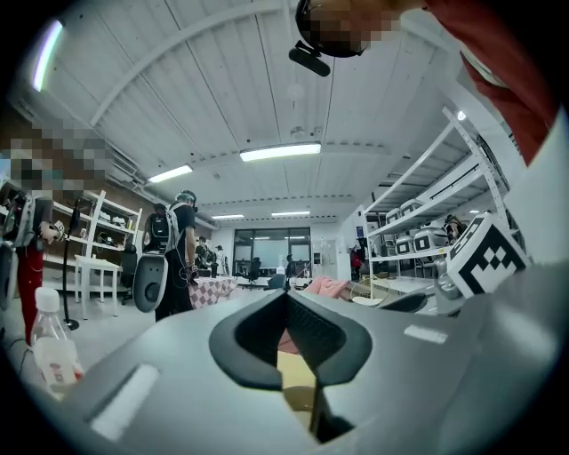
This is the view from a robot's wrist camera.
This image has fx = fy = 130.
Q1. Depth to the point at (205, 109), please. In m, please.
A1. 1.29

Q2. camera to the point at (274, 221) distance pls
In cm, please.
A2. 510

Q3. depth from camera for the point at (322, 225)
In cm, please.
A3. 500

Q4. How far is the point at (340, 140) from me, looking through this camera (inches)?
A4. 72

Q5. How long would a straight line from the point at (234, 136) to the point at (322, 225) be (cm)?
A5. 422

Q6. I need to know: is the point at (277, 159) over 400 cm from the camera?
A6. No

